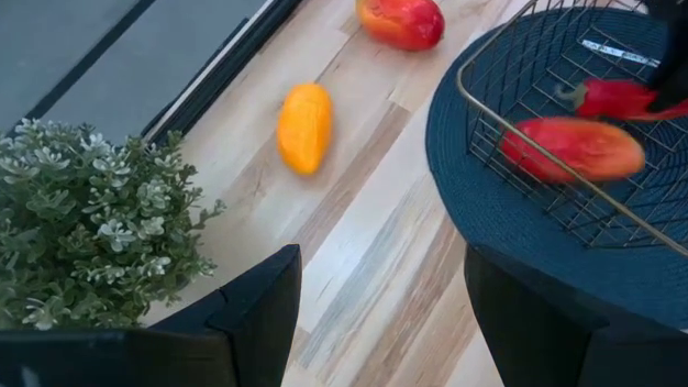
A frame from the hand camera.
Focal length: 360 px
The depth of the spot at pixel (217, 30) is 163.8 centimeters.
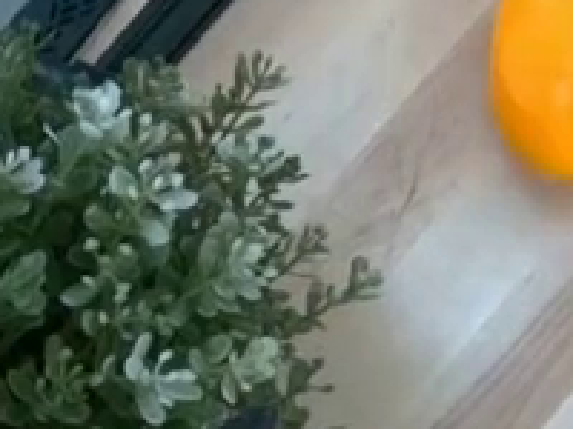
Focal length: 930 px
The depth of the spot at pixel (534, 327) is 36.2 centimeters.
